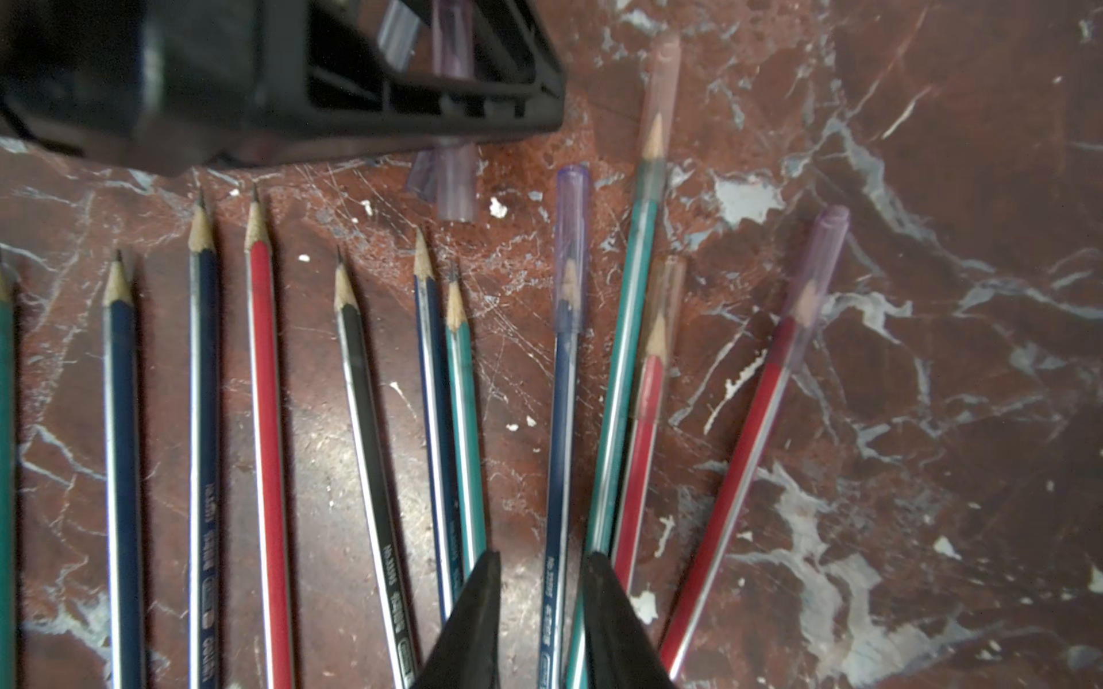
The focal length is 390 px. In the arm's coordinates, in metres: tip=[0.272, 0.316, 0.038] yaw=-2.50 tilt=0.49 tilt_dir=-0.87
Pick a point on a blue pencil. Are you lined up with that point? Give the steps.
Blue pencil: pixel (561, 448)
Where the gripper would land: (545, 522)
Offset right in the image ≈ 0.005 m
Offset up in the image ≈ 0.021 m
Image right, in the arm's axes = (cos(yaw), sin(yaw)) = (cos(-2.50), sin(-2.50)) = (-0.801, -0.598)
Image up, in the arm's axes = (-sin(yaw), cos(yaw)) = (0.598, -0.801)
Move = offset right × image right + offset up × image up = 0.005 × (-0.801, -0.598) + 0.021 × (0.598, -0.801) = (0.009, -0.020) m
Goal = tip + move = (0.272, 0.316) + (0.009, -0.020) = (0.281, 0.296) m
Distance to move = √(0.009² + (-0.020)²) = 0.022 m
Lined up (within 0.02 m)? 0.022 ≥ 0.02, so no
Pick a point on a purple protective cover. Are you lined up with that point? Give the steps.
Purple protective cover: pixel (571, 237)
Where the gripper would land: (545, 522)
Offset right in the image ≈ 0.008 m
Offset up in the image ≈ 0.083 m
Image right, in the arm's axes = (cos(yaw), sin(yaw)) = (cos(-2.50), sin(-2.50)) = (-0.801, -0.598)
Image up, in the arm's axes = (-sin(yaw), cos(yaw)) = (0.598, -0.801)
Move = offset right × image right + offset up × image up = 0.008 × (-0.801, -0.598) + 0.083 × (0.598, -0.801) = (0.043, -0.071) m
Goal = tip + move = (0.272, 0.316) + (0.043, -0.071) = (0.315, 0.245) m
Distance to move = √(0.043² + (-0.071)²) = 0.083 m
Lined up (within 0.02 m)? 0.083 ≥ 0.02, so no
